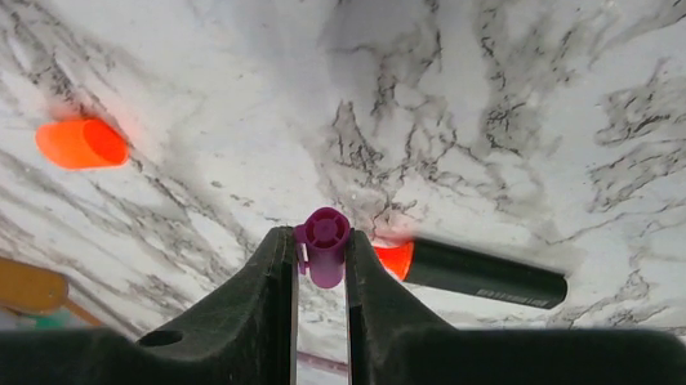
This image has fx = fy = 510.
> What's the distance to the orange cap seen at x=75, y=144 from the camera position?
0.211 m
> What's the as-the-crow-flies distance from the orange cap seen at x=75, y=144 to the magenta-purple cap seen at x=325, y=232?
0.132 m
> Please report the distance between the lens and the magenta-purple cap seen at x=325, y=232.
0.140 m
